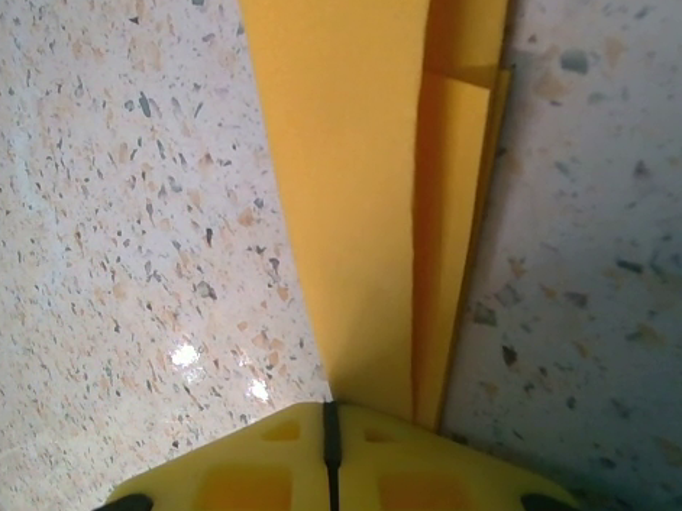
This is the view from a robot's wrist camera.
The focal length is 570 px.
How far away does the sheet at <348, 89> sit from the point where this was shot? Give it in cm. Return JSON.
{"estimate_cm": 7.2}
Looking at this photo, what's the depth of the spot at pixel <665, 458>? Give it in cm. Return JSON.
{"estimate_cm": 6.3}
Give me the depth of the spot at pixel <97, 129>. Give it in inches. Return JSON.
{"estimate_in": 4.9}
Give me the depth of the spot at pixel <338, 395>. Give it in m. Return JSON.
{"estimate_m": 0.091}
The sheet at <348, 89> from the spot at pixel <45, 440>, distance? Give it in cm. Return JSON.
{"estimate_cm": 19.3}
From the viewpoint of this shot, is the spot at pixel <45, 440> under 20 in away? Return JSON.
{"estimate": true}
